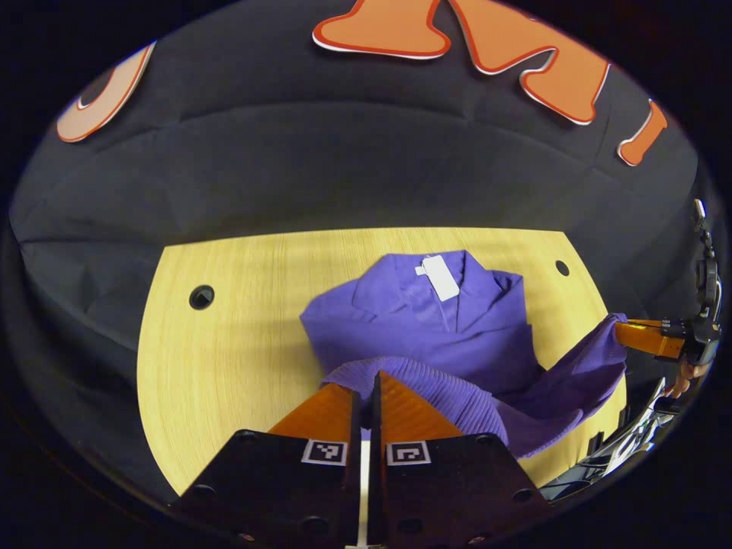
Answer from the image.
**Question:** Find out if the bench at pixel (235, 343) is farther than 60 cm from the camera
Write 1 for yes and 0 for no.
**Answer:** 0

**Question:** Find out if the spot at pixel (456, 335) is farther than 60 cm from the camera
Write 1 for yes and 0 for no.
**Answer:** 0

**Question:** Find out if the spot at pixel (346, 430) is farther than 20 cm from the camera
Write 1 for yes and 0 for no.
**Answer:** 0

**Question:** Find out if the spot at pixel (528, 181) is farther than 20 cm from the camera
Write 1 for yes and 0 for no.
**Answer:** 1

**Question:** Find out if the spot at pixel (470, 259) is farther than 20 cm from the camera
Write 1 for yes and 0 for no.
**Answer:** 1

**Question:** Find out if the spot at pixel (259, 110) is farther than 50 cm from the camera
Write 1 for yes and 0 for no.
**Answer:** 0

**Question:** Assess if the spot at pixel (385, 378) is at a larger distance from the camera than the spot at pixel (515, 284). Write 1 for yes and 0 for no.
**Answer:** 0

